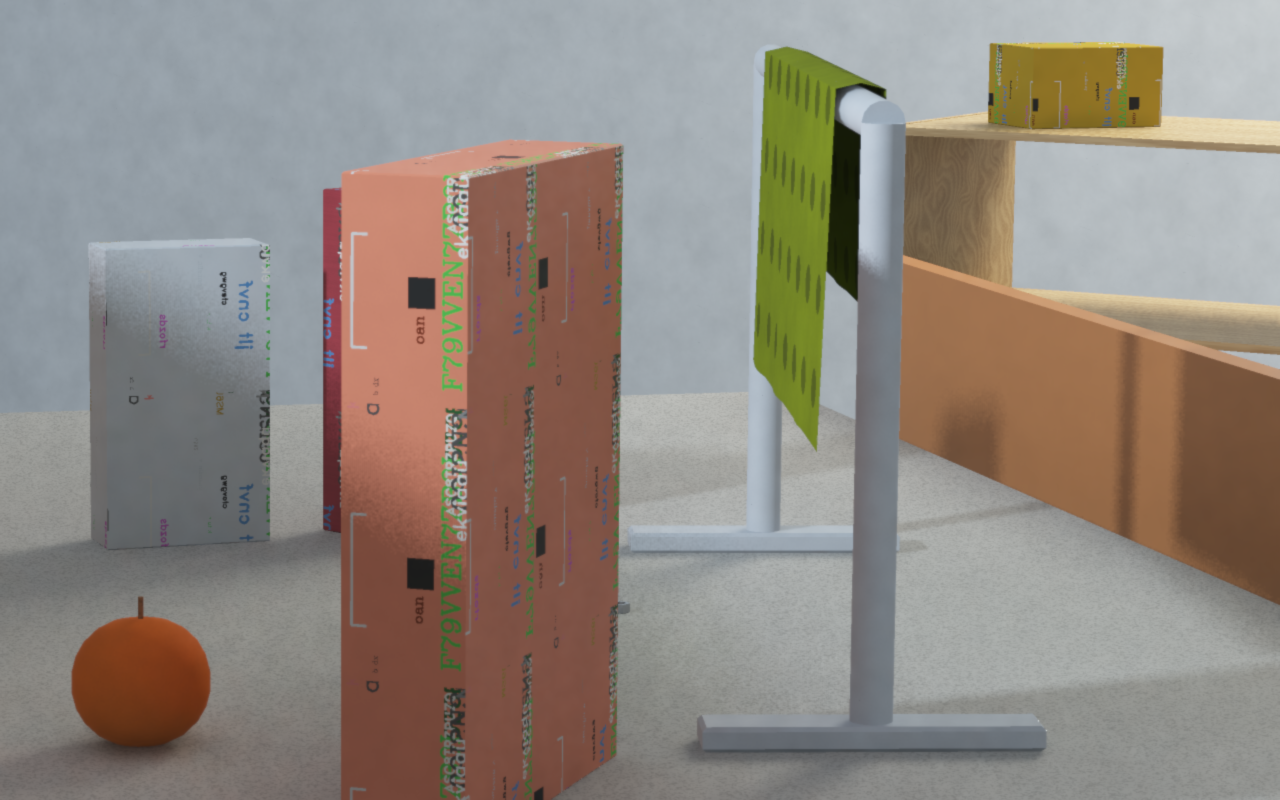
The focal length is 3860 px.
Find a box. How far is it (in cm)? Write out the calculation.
Location: (179, 392)
Edge pixels: (179, 240), (179, 545)
Apparent span = 545 − 240 = 305 px
Real span ≈ 18.1 cm
Distance from the camera = focal length × real span ÷ apparent span = 3860 × 18.1 ÷ 305 = 229.1 cm
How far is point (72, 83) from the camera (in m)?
5.85
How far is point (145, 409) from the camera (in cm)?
227.2
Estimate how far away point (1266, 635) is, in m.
2.07
